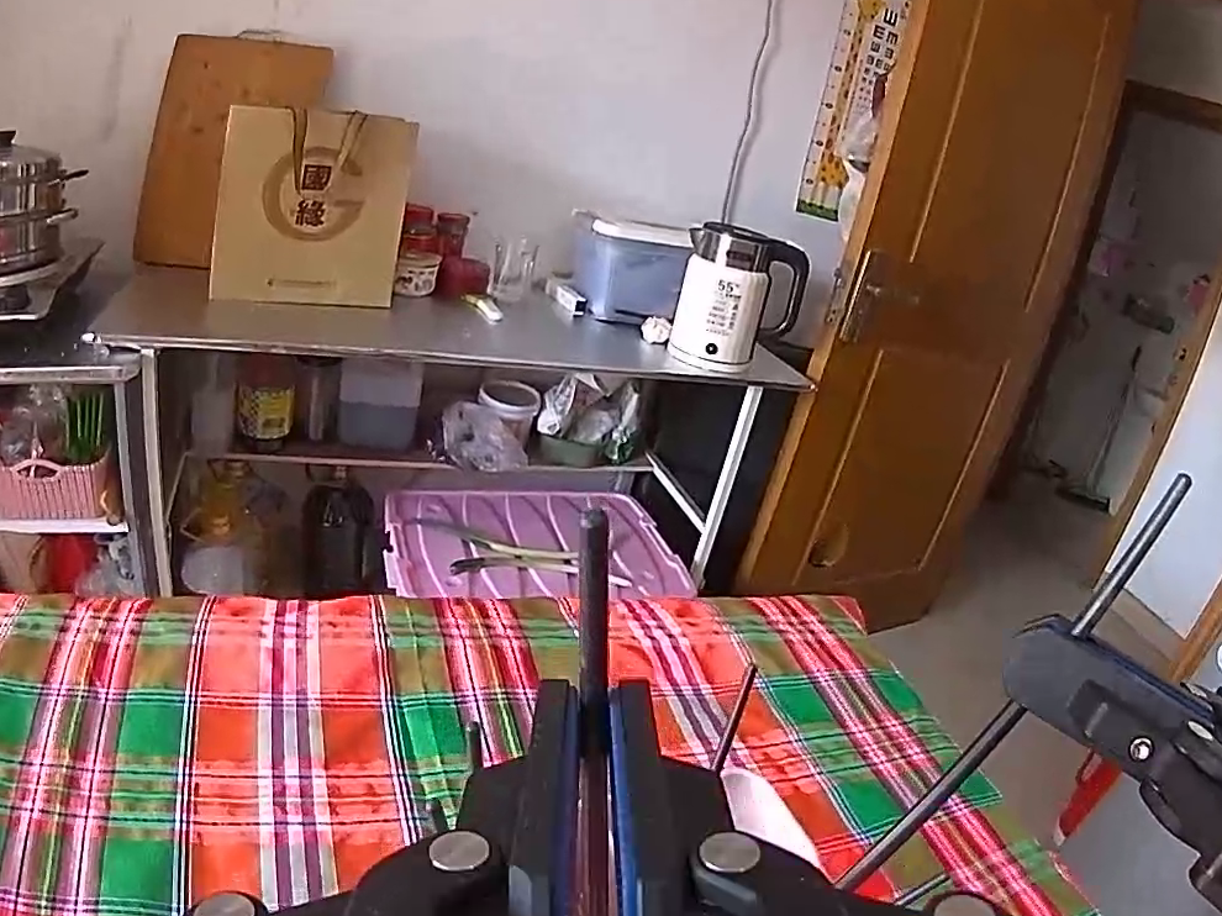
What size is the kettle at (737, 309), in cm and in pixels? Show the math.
True size ≈ 23.9 cm
Endpoints: (724, 369), (755, 230)
Size in the image = √((755 − 724)² + (369 − 230)²) = 142 px
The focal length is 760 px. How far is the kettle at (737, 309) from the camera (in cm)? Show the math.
Depth = focal length × true size / size in the image = 760 × 23.9 / 142 = 127.9 cm
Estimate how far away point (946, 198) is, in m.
1.258
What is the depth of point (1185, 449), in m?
2.161
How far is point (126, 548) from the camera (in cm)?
112.8
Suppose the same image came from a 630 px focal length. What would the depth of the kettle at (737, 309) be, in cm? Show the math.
Depth = focal length × true size / size in the image = 630 × 23.9 / 142 = 106.0 cm
